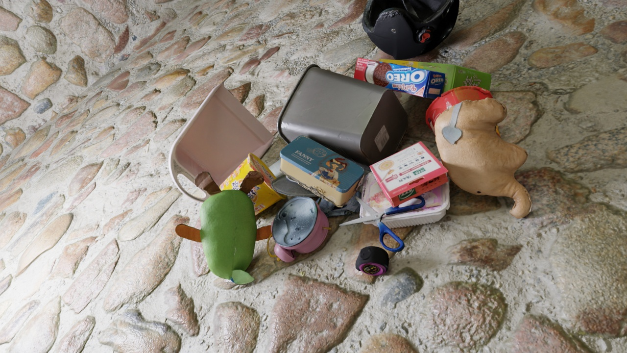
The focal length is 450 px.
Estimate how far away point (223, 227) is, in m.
0.93
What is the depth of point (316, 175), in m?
0.91
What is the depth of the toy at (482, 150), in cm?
79.0
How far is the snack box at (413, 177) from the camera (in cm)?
83.7
